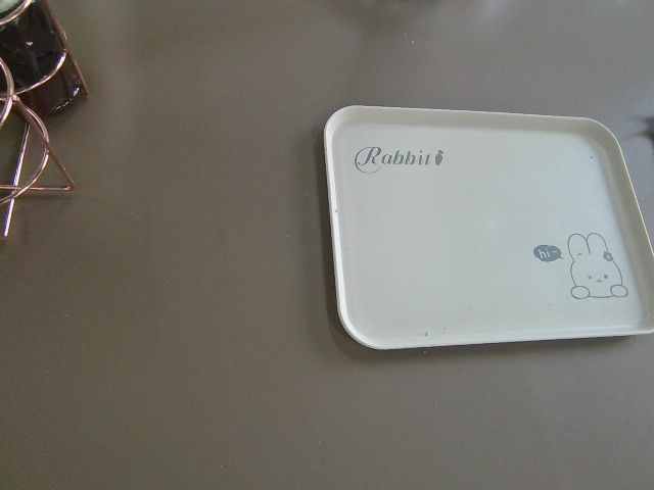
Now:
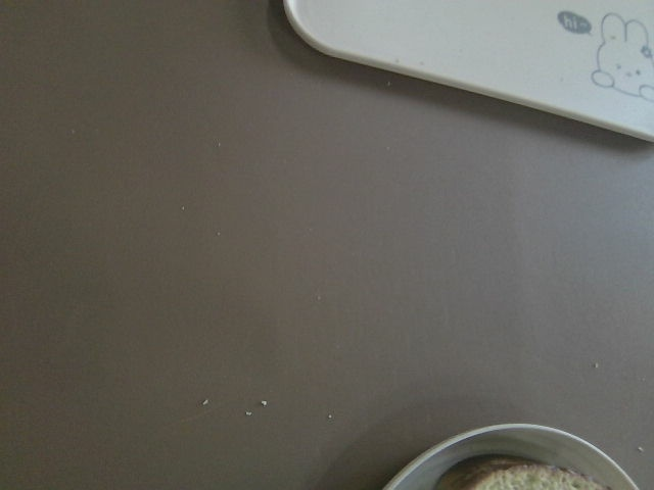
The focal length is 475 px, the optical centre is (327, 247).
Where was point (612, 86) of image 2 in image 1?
[589, 295]
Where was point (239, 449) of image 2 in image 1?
out of view
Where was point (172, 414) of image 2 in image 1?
out of view
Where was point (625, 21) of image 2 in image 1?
[586, 237]
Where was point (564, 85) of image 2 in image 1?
[552, 308]
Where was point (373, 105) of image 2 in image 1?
[417, 374]
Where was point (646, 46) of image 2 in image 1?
[606, 251]
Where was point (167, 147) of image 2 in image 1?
[284, 457]
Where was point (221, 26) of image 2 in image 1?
[300, 349]
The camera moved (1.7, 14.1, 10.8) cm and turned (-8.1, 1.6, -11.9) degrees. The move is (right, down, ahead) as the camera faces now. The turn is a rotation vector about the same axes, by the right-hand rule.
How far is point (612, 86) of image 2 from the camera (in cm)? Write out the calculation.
Same point in image 1: (589, 295)
Lens distortion: small
With the camera's turn undone = (589, 295) rotated by (8.1, -1.6, 11.9) degrees = (561, 278)
Disparity in y = 278 - 86 = 192 px
Pixels from centre = 278 - 247 = 31 px
Depth = (focal length · move down - pixels from centre · move ahead) / disparity = (475 · 14.1 - 31 · 10.8) / 192 = (6697.5 - 334.8) / 192 = 6362.7 / 192 = 33.1 cm
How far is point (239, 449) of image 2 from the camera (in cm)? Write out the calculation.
Same point in image 1: out of view, so can't triangulate
Depth ≈ 23.2 cm
